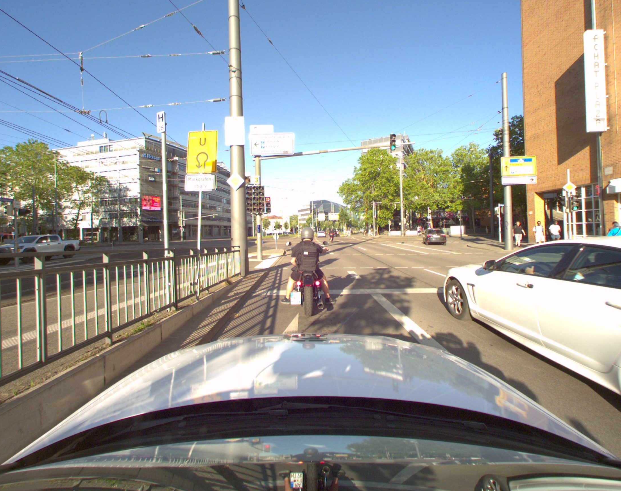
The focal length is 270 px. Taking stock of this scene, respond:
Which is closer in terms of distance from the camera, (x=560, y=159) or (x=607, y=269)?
(x=607, y=269)

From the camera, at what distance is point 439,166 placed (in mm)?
64777

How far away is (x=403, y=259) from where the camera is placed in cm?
1431

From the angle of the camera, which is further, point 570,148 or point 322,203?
point 322,203

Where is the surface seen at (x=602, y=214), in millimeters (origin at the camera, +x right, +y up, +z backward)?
(16967, 1801, -16480)

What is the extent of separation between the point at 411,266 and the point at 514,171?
12.5m

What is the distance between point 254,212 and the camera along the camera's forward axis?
45.5ft

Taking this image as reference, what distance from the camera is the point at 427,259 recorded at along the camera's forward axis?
14226 mm

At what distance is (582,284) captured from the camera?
2684 millimetres

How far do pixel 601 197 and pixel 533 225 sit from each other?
212 inches

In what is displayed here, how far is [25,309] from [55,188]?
6421 centimetres

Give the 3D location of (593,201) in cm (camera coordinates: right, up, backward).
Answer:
(1730, 270, -1723)

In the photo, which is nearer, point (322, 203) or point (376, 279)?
point (376, 279)

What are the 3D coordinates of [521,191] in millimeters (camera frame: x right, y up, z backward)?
(24829, 6328, -32860)

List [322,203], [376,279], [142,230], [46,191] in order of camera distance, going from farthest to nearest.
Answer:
[142,230]
[46,191]
[322,203]
[376,279]

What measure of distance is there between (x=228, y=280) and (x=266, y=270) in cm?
286

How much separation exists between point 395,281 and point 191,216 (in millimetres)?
77555

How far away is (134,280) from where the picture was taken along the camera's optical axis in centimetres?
320

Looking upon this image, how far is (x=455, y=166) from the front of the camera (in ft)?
212

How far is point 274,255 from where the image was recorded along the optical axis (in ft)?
55.4

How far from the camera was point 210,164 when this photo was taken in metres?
5.26

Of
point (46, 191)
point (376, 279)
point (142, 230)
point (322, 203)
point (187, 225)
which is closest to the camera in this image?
point (376, 279)

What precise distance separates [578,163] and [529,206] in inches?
180
